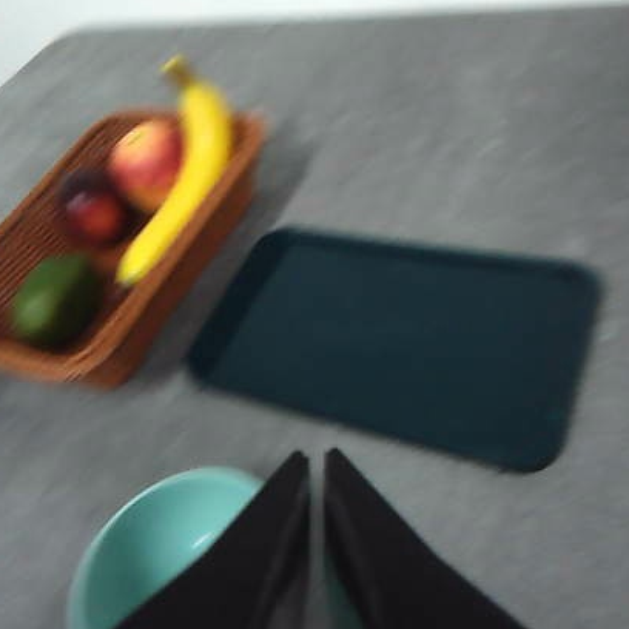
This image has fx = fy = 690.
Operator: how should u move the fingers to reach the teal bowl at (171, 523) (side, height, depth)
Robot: To get to the teal bowl: 8.1 centimetres to the left, 18.9 centimetres down and 22.3 centimetres forward.
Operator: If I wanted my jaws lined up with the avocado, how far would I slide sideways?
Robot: Estimate: 19.1 centimetres to the left.
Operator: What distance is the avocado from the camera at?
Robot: Estimated at 51.8 centimetres.
